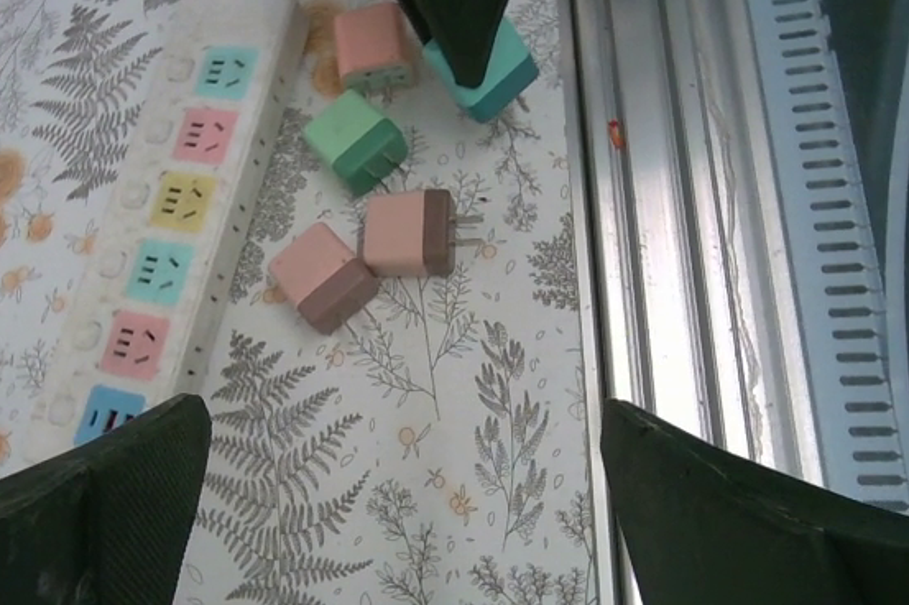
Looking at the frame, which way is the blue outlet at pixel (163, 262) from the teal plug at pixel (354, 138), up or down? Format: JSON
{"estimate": "down"}
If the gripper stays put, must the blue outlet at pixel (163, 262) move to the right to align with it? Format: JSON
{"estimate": true}
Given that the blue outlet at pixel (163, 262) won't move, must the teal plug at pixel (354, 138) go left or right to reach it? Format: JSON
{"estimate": "left"}
